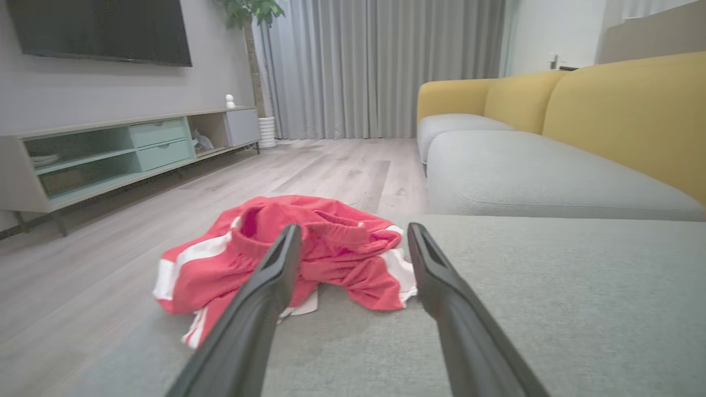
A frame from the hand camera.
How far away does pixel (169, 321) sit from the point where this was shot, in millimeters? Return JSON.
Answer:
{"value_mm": 270}
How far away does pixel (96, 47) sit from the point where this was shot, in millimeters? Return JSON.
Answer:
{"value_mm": 1541}
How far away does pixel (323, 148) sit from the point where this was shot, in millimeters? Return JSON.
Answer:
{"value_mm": 3119}
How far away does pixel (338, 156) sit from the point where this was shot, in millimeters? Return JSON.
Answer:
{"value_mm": 2636}
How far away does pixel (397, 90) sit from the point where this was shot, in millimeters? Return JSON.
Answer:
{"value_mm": 3412}
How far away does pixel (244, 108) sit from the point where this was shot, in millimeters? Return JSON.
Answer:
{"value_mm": 2591}
